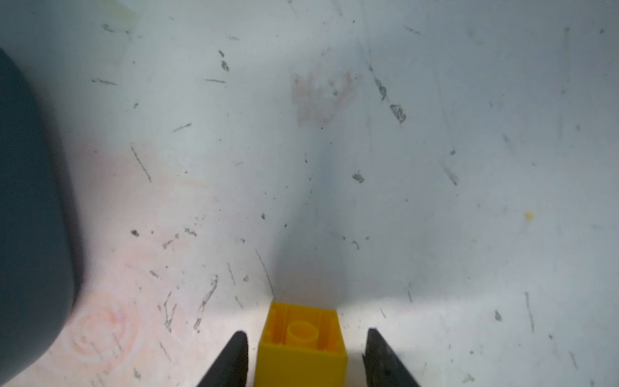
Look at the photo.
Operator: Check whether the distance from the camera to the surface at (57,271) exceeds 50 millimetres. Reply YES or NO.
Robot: YES
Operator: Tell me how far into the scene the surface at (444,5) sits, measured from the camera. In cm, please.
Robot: The surface at (444,5) is at a depth of 11.0 centimetres.
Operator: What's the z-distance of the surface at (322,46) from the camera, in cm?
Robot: The camera is separated from the surface at (322,46) by 11.0 centimetres.
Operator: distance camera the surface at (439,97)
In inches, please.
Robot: Measured from the camera, the surface at (439,97) is 4.4 inches away.
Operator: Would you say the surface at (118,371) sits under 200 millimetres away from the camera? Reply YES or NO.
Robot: YES
